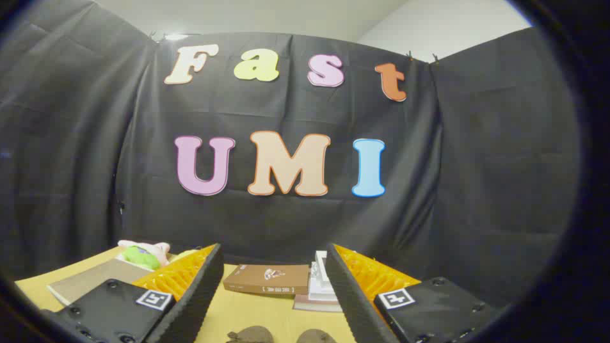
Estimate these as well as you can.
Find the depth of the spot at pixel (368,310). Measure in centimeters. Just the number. 6.9
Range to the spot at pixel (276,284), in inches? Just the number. 21.0
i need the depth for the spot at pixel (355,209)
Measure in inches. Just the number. 37.2
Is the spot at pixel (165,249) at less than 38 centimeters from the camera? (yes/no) no
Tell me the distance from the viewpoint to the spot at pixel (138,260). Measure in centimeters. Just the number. 45.9
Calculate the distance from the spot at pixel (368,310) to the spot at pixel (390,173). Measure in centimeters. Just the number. 99.3
